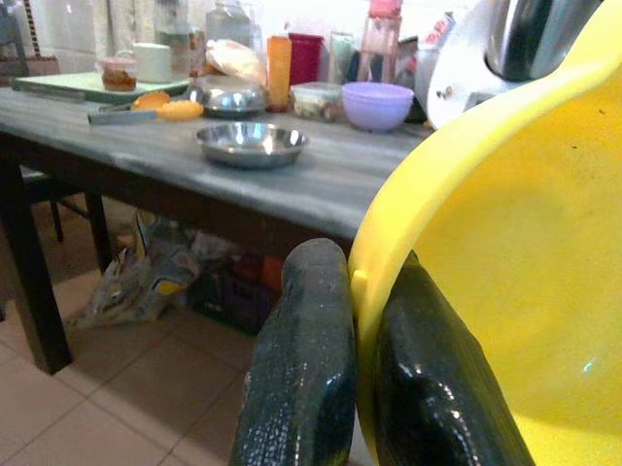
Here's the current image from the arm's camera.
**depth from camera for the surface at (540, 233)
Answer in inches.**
I'd estimate 5.0 in.

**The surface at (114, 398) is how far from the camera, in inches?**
The surface at (114, 398) sits about 39.8 in away.

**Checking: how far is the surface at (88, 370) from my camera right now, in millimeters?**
It's 1084 mm away.

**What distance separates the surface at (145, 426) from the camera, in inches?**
Roughly 37.5 in from the viewpoint.

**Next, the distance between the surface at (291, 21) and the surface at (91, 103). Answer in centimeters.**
I get 56.7 cm.

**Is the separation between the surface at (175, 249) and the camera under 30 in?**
No.

